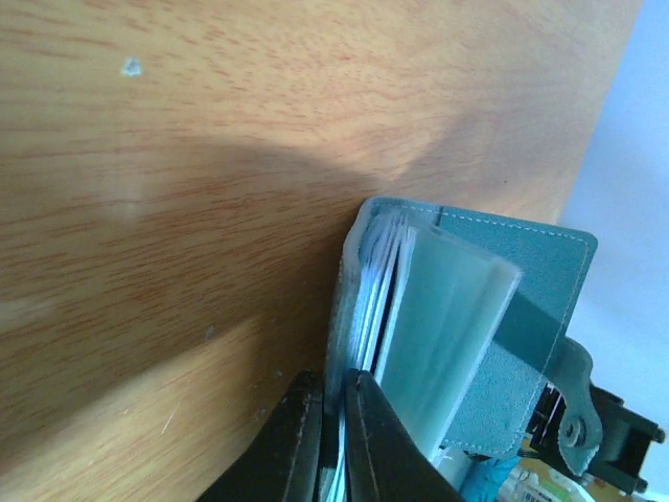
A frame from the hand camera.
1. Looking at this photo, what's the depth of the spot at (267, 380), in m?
About 0.129 m from the camera.
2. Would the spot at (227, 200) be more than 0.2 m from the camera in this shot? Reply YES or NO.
NO
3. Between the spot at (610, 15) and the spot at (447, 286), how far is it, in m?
About 0.394 m apart.
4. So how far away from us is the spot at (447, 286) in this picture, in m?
Close to 0.121 m.
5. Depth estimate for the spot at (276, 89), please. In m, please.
Its depth is about 0.091 m.
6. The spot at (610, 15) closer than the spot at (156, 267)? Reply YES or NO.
NO
